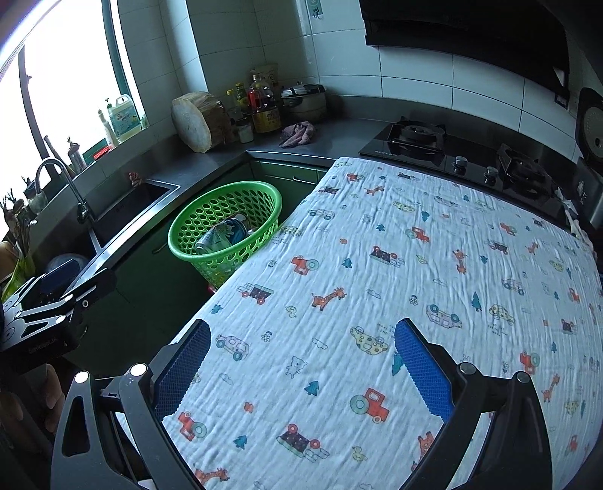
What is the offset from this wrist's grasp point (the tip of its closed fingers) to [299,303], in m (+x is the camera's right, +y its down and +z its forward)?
(-0.003, 0.027, 0.183)

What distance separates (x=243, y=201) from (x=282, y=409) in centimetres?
50.2

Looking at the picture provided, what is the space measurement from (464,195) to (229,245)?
0.538 meters

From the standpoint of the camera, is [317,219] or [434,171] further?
[434,171]

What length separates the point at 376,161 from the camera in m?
0.562

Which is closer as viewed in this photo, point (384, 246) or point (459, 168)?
point (384, 246)

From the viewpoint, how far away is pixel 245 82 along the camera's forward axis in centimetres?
91.3

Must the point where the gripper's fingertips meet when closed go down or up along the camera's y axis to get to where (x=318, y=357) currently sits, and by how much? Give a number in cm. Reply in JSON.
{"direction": "down", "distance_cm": 8.3}

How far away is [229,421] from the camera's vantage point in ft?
0.693

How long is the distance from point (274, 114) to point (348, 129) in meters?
0.322

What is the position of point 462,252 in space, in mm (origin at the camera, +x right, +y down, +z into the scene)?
(271, -7, 320)

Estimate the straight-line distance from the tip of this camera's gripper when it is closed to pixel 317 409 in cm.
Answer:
15.5

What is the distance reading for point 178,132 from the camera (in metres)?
0.937

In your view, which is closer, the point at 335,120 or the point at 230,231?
the point at 230,231

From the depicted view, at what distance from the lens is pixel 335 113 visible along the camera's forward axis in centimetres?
99.4

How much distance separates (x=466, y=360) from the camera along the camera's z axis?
208 mm

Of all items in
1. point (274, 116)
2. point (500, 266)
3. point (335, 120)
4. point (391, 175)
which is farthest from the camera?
point (335, 120)

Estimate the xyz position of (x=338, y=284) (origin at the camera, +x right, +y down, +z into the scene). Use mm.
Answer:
(54, 39, 324)

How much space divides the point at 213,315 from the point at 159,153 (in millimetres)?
1046

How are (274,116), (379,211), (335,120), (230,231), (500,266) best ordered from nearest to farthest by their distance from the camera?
(500,266), (379,211), (230,231), (274,116), (335,120)

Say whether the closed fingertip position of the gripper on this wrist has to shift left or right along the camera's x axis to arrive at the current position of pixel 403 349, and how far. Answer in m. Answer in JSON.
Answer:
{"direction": "right", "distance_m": 0.049}

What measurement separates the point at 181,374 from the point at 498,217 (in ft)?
1.868

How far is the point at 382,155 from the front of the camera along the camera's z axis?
0.618 metres

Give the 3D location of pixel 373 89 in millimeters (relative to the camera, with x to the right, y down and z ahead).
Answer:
(333, -764, 822)

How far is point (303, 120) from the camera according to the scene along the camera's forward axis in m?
0.932

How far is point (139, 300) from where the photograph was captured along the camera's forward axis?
0.634 meters

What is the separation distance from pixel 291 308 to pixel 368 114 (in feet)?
3.304
